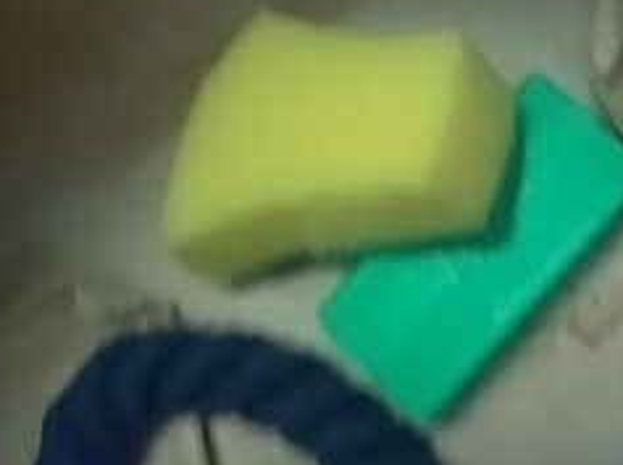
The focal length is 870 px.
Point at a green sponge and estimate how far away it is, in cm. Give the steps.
Position in the image: (424, 316)
Opposite edges: (370, 374), (596, 125)
Size in the image = √((596 − 370)² + (374 − 125)²) = 336 px
Physical size ≈ 5.9 cm
Depth = focal length × physical size ÷ size in the image = 870 × 5.9 ÷ 336 = 15.3 cm
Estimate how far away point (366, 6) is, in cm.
17.3
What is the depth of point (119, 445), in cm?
16.2
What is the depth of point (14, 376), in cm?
17.2
